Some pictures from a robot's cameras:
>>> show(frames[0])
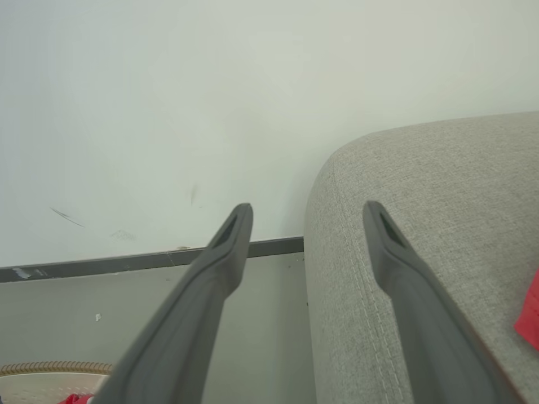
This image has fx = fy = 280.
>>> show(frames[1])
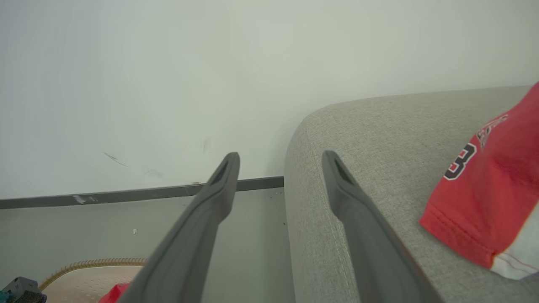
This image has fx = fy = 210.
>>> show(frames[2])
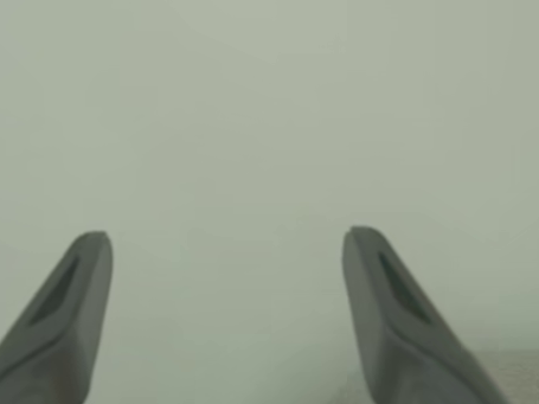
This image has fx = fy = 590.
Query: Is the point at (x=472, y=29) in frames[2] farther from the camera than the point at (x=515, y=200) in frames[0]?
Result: yes
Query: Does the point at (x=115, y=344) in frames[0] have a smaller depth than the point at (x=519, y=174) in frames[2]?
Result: no
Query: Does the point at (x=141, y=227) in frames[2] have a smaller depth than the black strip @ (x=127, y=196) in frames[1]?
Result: yes
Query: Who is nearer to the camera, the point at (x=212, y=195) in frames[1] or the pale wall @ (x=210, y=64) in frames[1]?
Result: the point at (x=212, y=195) in frames[1]
